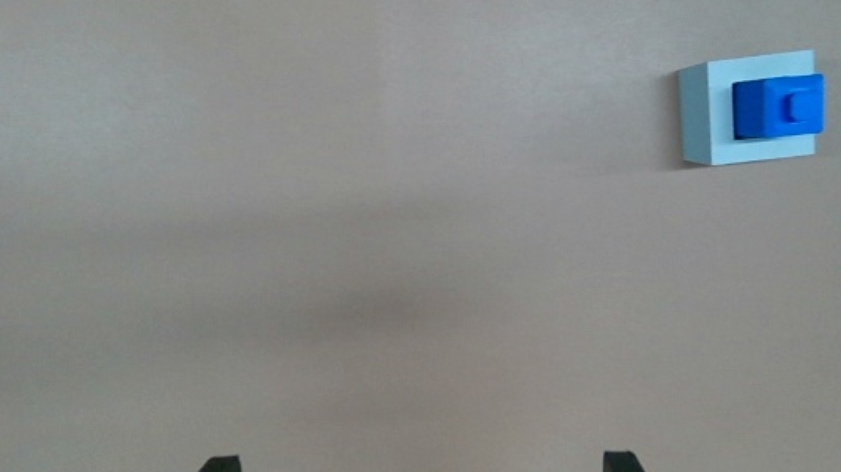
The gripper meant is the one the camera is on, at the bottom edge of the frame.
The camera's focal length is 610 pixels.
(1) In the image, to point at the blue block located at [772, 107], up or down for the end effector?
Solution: up
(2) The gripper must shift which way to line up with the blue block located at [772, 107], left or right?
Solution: right
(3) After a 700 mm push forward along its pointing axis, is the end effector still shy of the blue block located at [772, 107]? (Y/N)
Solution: N
